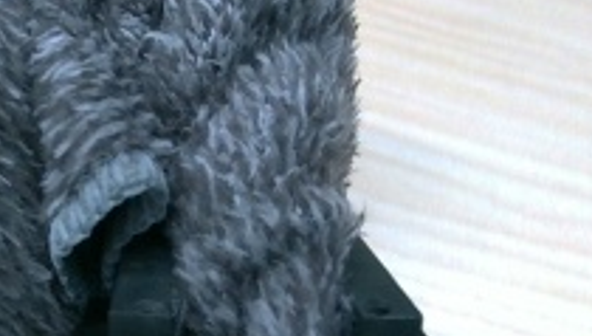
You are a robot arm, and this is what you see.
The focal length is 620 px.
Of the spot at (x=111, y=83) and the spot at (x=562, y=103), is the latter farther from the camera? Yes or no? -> yes
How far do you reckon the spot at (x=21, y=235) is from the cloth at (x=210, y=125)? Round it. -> About 3 cm, straight-line.
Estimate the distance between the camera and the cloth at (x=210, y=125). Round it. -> Roughly 9 cm.
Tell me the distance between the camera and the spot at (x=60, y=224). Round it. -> About 8 cm from the camera.
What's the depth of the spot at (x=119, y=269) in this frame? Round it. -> 8 cm from the camera.
